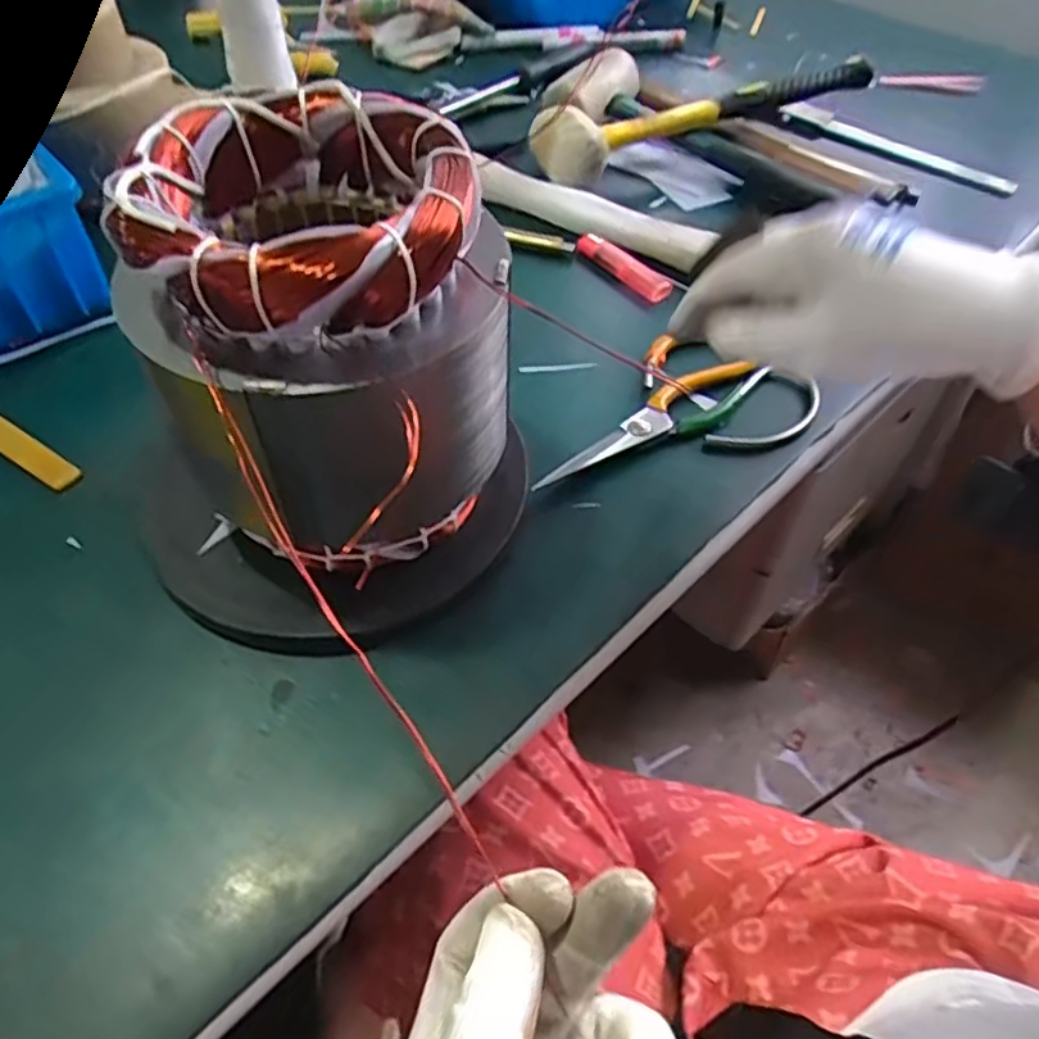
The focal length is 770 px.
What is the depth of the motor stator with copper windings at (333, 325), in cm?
32.8
